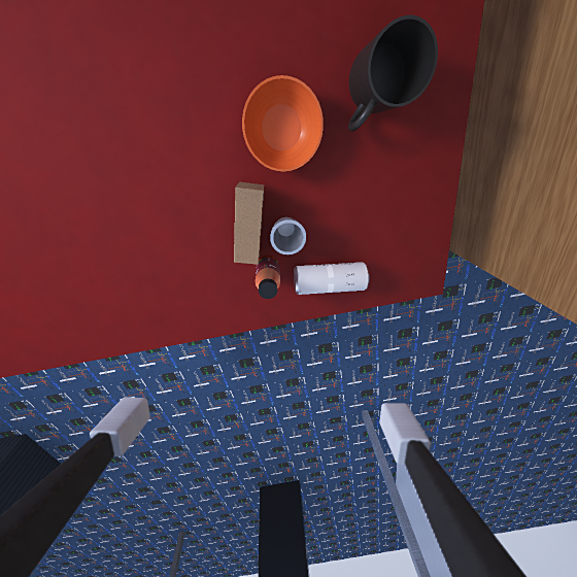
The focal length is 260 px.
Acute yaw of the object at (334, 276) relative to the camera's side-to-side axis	2 deg
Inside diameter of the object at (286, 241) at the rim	4.7 centimeters
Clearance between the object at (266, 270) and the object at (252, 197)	1.1 centimeters
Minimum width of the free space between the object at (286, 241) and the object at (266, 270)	3.0 centimeters
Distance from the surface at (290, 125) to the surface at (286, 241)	17.3 centimeters
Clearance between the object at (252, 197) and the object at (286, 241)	1.5 centimeters
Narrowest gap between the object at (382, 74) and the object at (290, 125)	3.5 centimeters
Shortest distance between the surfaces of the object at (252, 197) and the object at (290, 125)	2.8 centimeters
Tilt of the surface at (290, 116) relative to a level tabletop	1 deg
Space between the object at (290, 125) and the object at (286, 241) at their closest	6.7 centimeters
